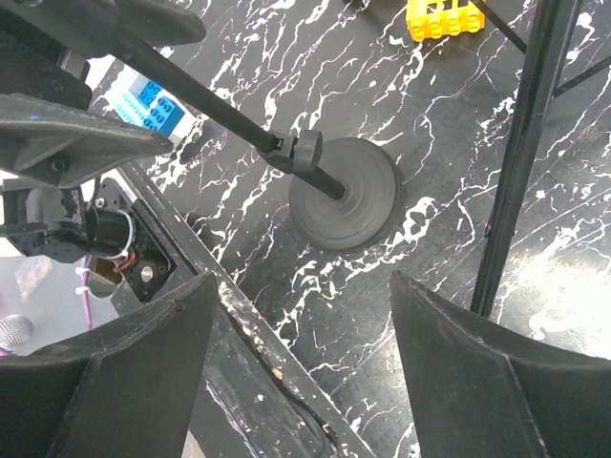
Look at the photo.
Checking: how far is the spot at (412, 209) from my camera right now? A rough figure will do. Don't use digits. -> Thirty-four centimetres
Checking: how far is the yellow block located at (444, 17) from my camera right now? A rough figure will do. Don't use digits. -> Thirty-three centimetres
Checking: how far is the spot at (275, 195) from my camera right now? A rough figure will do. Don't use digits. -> Forty-one centimetres
